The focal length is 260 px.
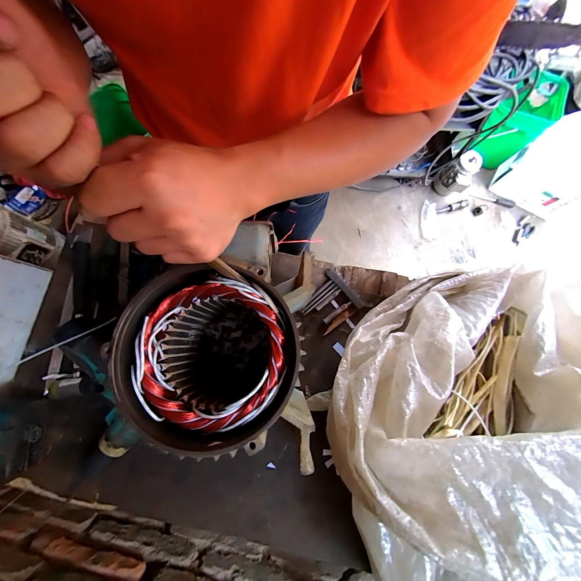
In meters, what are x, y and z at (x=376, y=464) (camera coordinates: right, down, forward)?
(0.084, 0.171, 0.254)

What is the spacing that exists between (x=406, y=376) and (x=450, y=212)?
1.36 metres

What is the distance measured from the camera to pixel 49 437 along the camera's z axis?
1.329 ft

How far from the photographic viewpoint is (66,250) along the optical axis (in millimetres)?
460

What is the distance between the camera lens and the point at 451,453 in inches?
8.36

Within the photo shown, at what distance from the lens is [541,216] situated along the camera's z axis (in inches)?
52.29

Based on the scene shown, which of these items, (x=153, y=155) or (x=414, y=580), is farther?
(x=414, y=580)

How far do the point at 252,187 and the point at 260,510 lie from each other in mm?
460

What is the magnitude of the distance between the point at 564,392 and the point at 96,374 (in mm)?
593

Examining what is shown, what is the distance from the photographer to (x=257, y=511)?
1.292 ft

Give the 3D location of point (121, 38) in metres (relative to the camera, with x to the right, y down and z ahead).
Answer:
(-0.148, -0.221, 0.226)

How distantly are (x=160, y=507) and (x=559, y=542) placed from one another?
478mm

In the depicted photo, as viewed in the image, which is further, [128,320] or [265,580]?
[265,580]

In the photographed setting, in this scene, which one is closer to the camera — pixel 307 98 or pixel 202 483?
pixel 307 98

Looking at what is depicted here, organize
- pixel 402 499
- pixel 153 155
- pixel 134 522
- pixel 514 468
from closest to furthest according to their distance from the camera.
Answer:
pixel 153 155
pixel 514 468
pixel 402 499
pixel 134 522

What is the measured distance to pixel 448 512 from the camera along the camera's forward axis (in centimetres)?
21.9

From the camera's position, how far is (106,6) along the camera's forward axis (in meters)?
0.20

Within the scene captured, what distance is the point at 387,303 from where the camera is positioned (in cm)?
39.8

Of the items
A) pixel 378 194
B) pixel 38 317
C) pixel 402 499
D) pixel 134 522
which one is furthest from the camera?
pixel 378 194

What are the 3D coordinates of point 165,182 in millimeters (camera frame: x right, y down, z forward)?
(-77, -67, 158)

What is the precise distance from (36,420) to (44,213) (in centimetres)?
106.5

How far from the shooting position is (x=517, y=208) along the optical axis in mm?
1357

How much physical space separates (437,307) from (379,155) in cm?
18.7
